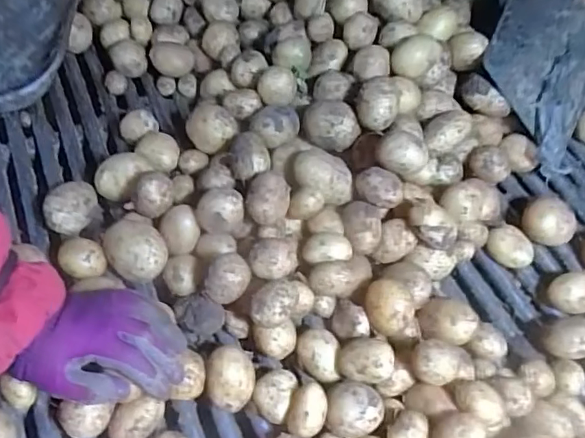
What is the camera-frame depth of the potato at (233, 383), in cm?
48.4
